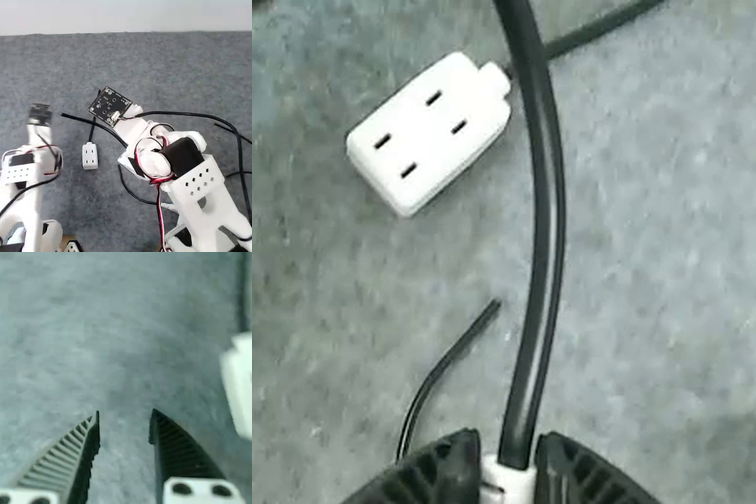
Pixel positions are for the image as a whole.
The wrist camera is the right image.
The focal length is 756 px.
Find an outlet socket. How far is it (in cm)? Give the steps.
Position in the image: (426, 130)
Opposite edges: (369, 183), (502, 69)
Apparent size = √((502 − 369)² + (183 − 69)²) = 175 px
Physical size ≈ 6.0 cm
Depth = focal length × physical size ÷ apparent size = 756 × 6.0 ÷ 175 = 25.9 cm
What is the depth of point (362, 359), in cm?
26.5
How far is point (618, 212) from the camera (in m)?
0.279
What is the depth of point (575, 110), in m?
0.277
